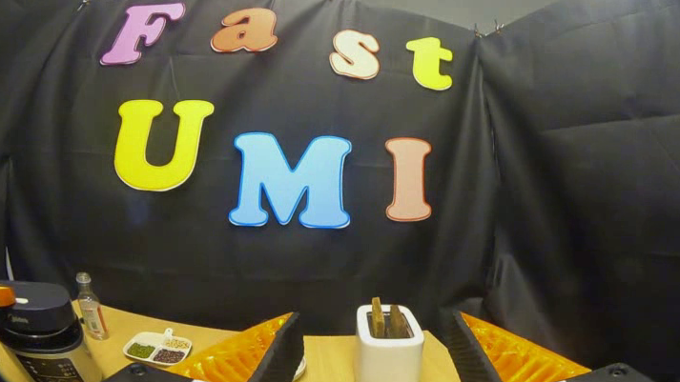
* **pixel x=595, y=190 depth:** 61.1 cm
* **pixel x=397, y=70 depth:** 109.9 cm
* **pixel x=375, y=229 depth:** 99.7 cm
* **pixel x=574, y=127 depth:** 69.6 cm
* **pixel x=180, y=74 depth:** 89.3 cm
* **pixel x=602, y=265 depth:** 55.1 cm
